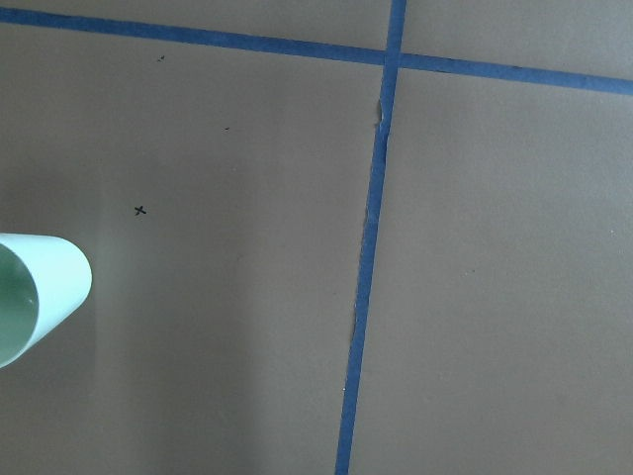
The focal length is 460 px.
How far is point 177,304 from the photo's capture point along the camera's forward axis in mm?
332

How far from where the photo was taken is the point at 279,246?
12.99 inches

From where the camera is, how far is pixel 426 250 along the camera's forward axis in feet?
1.09

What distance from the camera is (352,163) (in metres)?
0.33

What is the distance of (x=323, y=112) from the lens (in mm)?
322

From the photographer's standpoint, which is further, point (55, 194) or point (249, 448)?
point (249, 448)

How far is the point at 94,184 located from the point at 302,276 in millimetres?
160

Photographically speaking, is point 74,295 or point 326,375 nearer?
point 74,295

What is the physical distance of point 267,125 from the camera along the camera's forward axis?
321mm

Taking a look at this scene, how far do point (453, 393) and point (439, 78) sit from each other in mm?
231

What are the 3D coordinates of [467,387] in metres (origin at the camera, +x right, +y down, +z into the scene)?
(0.112, 0.114, 0.344)

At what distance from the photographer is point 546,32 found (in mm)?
321

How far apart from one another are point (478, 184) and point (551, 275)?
8.8 cm

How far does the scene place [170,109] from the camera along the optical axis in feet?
1.04

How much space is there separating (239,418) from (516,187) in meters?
0.27

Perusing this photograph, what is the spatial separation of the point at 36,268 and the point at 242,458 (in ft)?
0.66

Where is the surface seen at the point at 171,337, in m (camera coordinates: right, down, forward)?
(-0.107, 0.074, 0.334)

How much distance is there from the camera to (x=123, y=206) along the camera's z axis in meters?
0.32

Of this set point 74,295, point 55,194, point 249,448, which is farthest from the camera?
point 249,448

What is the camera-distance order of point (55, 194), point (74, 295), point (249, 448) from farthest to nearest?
point (249, 448), point (55, 194), point (74, 295)

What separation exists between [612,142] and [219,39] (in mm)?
290

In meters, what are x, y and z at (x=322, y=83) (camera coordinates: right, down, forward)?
(0.004, -0.107, 0.320)
